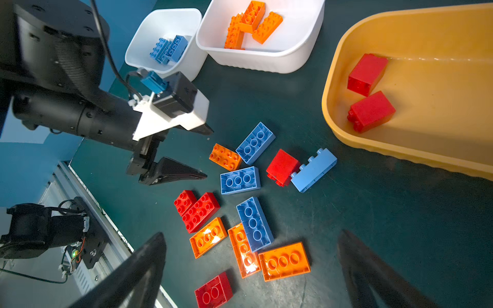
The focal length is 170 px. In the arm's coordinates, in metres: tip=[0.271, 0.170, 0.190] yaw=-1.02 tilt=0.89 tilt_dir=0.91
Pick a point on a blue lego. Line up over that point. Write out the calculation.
Blue lego: pixel (321, 164)
Going straight down, the gripper lands at: (295, 228)
Gap right in the image ≈ 0.045 m
Gap up in the image ≈ 0.078 m
Image right, in the arm's axes = (cos(yaw), sin(yaw)) = (cos(-1.02), sin(-1.02)) = (0.523, -0.852)
Image up, in the arm's axes = (-sin(yaw), cos(yaw)) = (0.852, 0.523)
Move = gap right × image right + gap up × image up = 0.045 × (0.523, -0.852) + 0.078 × (0.852, 0.523) = (0.090, 0.002) m
Goal = tip + move = (0.271, 0.170) + (0.090, 0.002) = (0.361, 0.172) m
Length of the move = √(0.090² + 0.002²) = 0.090 m
Lined up already (within 0.02 m)? 0.090 ≥ 0.02, so no
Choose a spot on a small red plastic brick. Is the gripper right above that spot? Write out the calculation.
Small red plastic brick: pixel (214, 293)
Going straight down, the gripper lands at: (295, 228)
Gap right in the image ≈ -0.121 m
Gap up in the image ≈ -0.086 m
Image right, in the arm's axes = (cos(yaw), sin(yaw)) = (cos(-1.02), sin(-1.02)) = (0.523, -0.852)
Image up, in the arm's axes = (-sin(yaw), cos(yaw)) = (0.852, 0.523)
Move = gap right × image right + gap up × image up = -0.121 × (0.523, -0.852) + (-0.086) × (0.852, 0.523) = (-0.137, 0.058) m
Goal = tip + move = (0.271, 0.170) + (-0.137, 0.058) = (0.134, 0.228) m
Length of the move = √((-0.137)² + 0.058²) = 0.149 m
Lined up (within 0.02 m)? 0.149 ≥ 0.02, so no
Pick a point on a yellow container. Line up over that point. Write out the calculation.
Yellow container: pixel (435, 44)
Going straight down, the gripper lands at: (295, 228)
Gap right in the image ≈ 0.202 m
Gap up in the image ≈ 0.214 m
Image right, in the arm's axes = (cos(yaw), sin(yaw)) = (cos(-1.02), sin(-1.02)) = (0.523, -0.852)
Image up, in the arm's axes = (-sin(yaw), cos(yaw)) = (0.852, 0.523)
Move = gap right × image right + gap up × image up = 0.202 × (0.523, -0.852) + 0.214 × (0.852, 0.523) = (0.288, -0.060) m
Goal = tip + move = (0.271, 0.170) + (0.288, -0.060) = (0.559, 0.110) m
Length of the move = √(0.288² + (-0.060)²) = 0.294 m
Lined up already (within 0.02 m)? 0.294 ≥ 0.02, so no
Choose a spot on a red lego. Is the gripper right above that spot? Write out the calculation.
Red lego: pixel (367, 73)
Going straight down, the gripper lands at: (295, 228)
Gap right in the image ≈ 0.121 m
Gap up in the image ≈ 0.192 m
Image right, in the arm's axes = (cos(yaw), sin(yaw)) = (cos(-1.02), sin(-1.02)) = (0.523, -0.852)
Image up, in the arm's axes = (-sin(yaw), cos(yaw)) = (0.852, 0.523)
Move = gap right × image right + gap up × image up = 0.121 × (0.523, -0.852) + 0.192 × (0.852, 0.523) = (0.227, -0.003) m
Goal = tip + move = (0.271, 0.170) + (0.227, -0.003) = (0.498, 0.167) m
Length of the move = √(0.227² + (-0.003)²) = 0.227 m
Lined up (within 0.02 m)? 0.227 ≥ 0.02, so no
